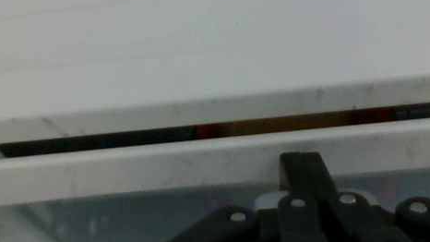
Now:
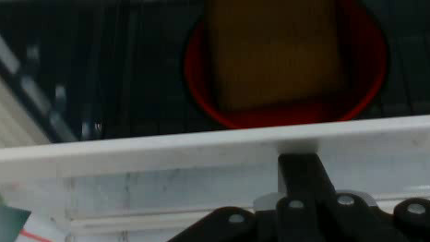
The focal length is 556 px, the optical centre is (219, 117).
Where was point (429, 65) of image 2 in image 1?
out of view
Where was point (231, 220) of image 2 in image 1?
on the gripper
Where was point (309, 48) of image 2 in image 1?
hidden
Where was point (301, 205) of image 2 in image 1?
on the gripper
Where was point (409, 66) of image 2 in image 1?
hidden
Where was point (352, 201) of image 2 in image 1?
on the gripper
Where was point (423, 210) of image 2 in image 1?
on the gripper
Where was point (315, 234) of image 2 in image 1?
on the gripper
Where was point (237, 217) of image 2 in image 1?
on the gripper
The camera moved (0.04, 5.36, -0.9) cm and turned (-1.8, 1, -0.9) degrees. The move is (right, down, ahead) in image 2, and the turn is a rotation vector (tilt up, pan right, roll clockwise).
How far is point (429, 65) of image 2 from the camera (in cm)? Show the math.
Same point in image 1: out of view, so can't triangulate
Estimated depth ≈ 45.5 cm
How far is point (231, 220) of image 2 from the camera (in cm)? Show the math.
Same point in image 1: it moves with the camera, so can't triangulate
Estimated depth ≈ 14.0 cm
